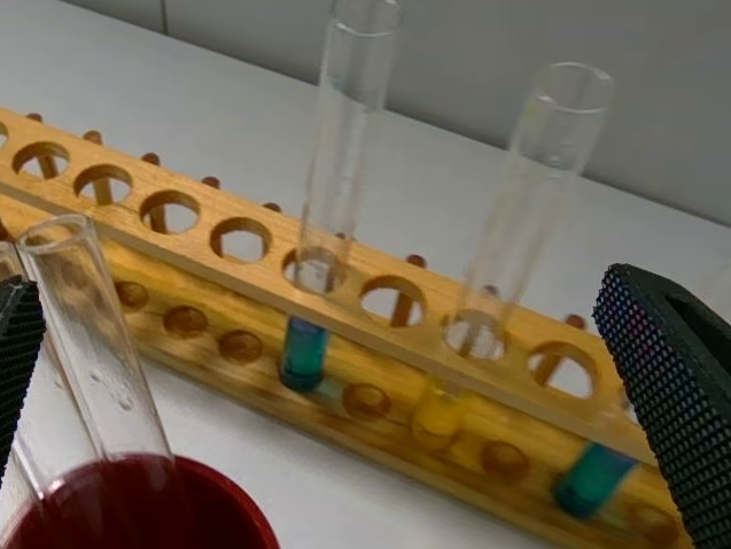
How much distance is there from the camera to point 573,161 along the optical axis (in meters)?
0.18

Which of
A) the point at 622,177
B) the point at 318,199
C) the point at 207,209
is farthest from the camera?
the point at 622,177

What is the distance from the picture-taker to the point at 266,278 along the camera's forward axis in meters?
0.26

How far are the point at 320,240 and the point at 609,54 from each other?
225 mm

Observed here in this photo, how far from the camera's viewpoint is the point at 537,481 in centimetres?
30.5

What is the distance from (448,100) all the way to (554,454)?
0.730 ft

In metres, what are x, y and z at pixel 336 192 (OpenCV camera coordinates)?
(-0.009, -0.024, 0.224)

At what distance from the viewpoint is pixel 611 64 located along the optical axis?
1.309ft

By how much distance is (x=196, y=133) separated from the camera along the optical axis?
434mm

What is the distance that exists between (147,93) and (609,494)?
0.34m

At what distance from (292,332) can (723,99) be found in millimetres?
244

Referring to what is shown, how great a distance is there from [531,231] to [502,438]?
0.451 feet

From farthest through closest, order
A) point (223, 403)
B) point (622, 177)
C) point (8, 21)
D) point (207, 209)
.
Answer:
1. point (8, 21)
2. point (622, 177)
3. point (223, 403)
4. point (207, 209)

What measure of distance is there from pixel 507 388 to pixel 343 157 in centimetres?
9.1

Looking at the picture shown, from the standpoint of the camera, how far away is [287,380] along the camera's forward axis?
31.5 centimetres

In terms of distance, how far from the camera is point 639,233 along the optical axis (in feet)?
1.39

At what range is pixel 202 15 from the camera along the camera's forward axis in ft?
1.56

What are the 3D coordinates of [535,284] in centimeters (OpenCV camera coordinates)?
(8.3, 0.6, 39.1)

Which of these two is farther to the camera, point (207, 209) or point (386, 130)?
point (386, 130)

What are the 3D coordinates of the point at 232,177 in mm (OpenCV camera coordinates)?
(-75, -54, 414)

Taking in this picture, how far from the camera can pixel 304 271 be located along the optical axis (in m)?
0.25

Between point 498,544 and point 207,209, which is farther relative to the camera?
point 498,544

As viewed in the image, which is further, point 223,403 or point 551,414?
point 223,403
